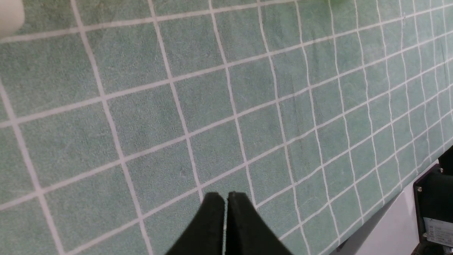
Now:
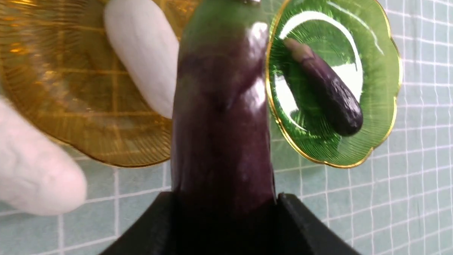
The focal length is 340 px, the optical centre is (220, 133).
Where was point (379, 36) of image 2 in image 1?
out of view
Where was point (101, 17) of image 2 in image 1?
out of view
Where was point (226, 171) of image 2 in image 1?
moved
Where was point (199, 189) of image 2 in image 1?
moved
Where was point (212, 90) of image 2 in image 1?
moved
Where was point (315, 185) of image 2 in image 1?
[348, 30]
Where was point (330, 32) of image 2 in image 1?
out of view
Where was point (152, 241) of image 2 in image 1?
on the gripper
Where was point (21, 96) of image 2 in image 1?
out of view
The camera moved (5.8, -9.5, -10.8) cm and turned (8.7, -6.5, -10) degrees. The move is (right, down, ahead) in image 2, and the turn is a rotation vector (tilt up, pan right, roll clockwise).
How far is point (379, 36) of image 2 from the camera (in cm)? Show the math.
Match in image 1: out of view, so can't triangulate
Depth by eye: about 48.5 cm
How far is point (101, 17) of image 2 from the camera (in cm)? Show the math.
Match in image 1: out of view, so can't triangulate
Depth by eye: about 31.1 cm
